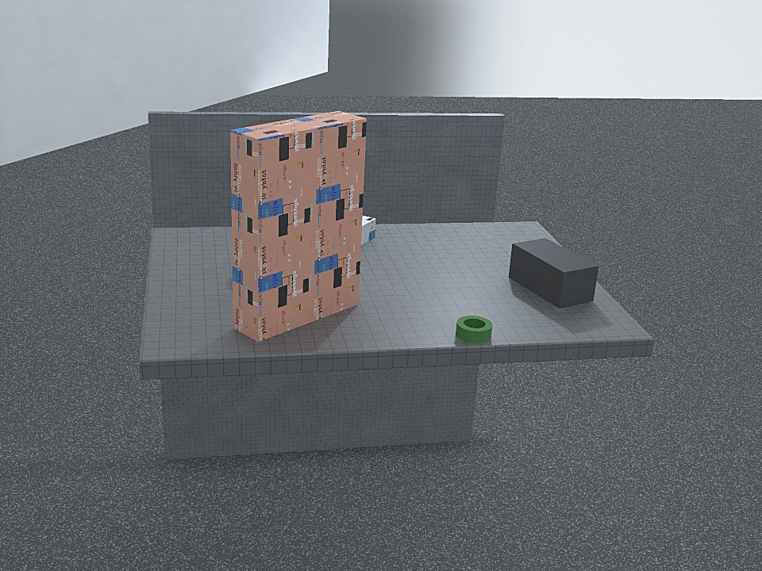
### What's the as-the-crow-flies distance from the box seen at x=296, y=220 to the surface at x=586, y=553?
Somewhere around 111 centimeters.

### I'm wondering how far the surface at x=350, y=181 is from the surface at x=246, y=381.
They're about 97 centimeters apart.

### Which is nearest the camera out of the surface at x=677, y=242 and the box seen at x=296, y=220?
The box seen at x=296, y=220, by the look of it.

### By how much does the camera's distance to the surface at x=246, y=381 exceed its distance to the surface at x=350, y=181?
That's about 85 centimeters.

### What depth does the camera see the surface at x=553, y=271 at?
Depth: 146 centimeters.

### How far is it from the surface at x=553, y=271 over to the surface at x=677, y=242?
253 centimeters

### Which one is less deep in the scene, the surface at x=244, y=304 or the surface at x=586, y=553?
Pretty sure it's the surface at x=244, y=304.

